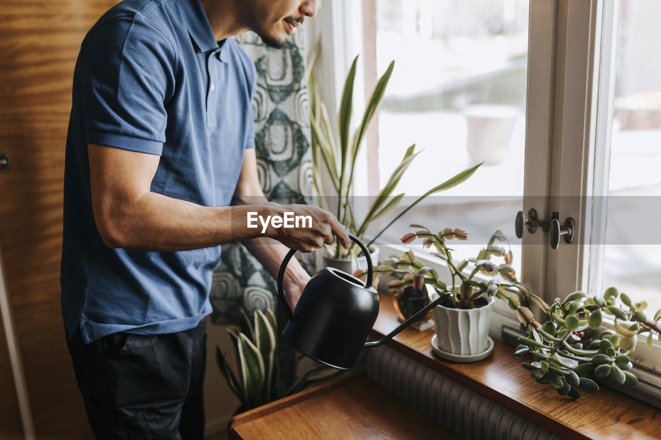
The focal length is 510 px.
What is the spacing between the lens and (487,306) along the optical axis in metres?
1.25

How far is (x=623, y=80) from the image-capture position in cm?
109

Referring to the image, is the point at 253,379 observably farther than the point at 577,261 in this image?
Yes

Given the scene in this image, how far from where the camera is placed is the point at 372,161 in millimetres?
2002

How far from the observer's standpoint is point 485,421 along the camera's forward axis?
1.31 metres

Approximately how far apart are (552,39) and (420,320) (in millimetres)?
819

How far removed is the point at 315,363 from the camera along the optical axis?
81.4 inches

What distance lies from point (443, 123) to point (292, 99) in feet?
1.71

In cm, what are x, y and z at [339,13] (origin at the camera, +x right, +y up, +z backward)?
(3, 77, -190)

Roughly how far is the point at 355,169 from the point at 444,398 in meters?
0.92

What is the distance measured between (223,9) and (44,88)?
0.72 m

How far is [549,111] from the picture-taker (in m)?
1.20

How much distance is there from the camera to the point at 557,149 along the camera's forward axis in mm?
1210

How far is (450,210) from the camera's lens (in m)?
1.71

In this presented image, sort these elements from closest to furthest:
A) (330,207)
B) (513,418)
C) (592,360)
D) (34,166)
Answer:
1. (592,360)
2. (513,418)
3. (34,166)
4. (330,207)

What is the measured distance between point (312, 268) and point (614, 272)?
3.26 feet

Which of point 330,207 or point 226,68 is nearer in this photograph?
point 226,68

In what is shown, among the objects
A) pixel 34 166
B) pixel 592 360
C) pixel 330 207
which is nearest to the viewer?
pixel 592 360

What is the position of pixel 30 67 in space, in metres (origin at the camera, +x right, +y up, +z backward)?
(-0.90, 0.46, -1.53)

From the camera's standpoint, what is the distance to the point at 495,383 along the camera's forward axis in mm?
1210

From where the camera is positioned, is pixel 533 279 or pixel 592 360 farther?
pixel 533 279

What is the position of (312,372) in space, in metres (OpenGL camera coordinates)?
(-0.06, -0.52, -1.73)

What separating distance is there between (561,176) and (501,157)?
0.89 feet
